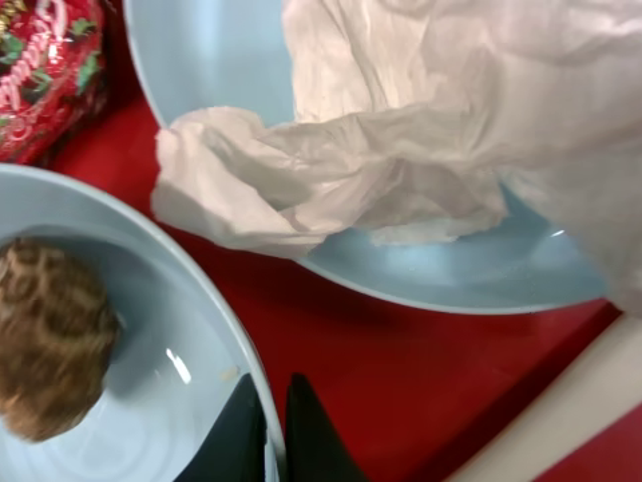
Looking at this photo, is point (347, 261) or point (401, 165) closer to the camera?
point (401, 165)

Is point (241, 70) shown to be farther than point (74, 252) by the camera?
Yes

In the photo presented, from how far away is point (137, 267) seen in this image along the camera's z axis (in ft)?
0.329

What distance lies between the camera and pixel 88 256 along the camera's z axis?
0.098m

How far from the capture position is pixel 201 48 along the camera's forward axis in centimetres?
13.2

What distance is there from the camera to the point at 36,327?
87 millimetres

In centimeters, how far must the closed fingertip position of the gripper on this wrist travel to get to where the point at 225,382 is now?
1.8

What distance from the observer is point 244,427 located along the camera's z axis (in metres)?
0.068

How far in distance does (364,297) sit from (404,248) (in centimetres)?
1.9

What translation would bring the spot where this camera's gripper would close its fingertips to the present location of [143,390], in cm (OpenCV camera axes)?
(-3.6, 0.5, 1.5)

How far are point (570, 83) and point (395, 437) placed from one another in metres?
0.099

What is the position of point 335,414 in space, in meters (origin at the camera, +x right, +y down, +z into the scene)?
(0.004, 0.050, 0.125)

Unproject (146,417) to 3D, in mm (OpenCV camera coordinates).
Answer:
(-46, 46, 110)

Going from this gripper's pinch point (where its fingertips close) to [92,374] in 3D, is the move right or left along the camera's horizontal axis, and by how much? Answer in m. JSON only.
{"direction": "left", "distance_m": 0.043}

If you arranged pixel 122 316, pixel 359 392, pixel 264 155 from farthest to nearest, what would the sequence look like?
pixel 359 392 > pixel 122 316 > pixel 264 155

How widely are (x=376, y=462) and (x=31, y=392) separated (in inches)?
3.61

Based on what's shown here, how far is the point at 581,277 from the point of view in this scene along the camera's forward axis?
123 mm

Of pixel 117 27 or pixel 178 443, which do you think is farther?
pixel 117 27

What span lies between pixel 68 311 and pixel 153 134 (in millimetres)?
63

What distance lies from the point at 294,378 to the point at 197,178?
0.148 ft

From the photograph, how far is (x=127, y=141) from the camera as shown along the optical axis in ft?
0.424

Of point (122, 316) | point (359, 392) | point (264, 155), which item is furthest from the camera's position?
point (359, 392)

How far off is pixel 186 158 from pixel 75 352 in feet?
0.168

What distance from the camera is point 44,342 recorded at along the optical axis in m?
0.088

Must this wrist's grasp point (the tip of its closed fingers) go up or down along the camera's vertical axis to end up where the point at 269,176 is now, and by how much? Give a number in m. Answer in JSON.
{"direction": "up", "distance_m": 0.047}

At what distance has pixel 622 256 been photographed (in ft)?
0.347

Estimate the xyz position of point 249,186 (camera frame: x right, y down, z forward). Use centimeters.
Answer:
(-1.4, -1.0, 8.3)
